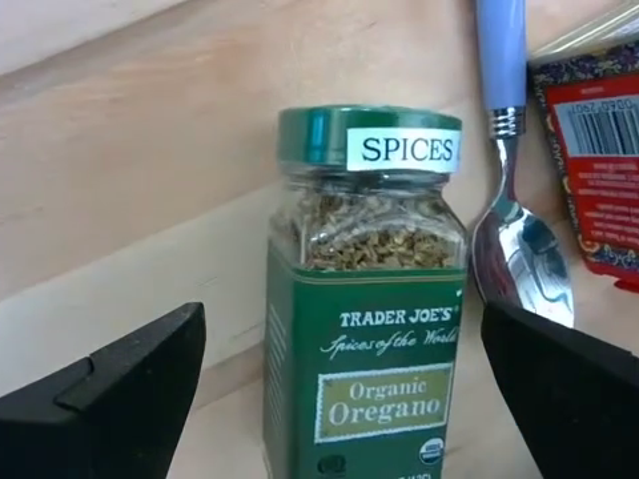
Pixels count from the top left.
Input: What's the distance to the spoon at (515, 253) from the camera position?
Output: approximately 136 millimetres
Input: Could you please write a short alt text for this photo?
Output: A robot gripper reaches toward a jar of Trader Joe's organic oregano beside a blue-handled spoon on a wooden surface.
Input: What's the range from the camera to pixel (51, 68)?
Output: approximately 103 millimetres
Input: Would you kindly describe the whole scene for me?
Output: A glass spice jar with a green lid and green label lies on a pale wooden surface, between two dark gripper fingers. To its right are a metal spoon with a blue handle and, at the edge of the view, part of a red packet with a barcode.
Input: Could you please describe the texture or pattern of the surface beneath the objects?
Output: The surface is pale wood with visible grain and diagonal lines between its boards.
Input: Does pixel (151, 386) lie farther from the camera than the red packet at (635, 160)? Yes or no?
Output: no
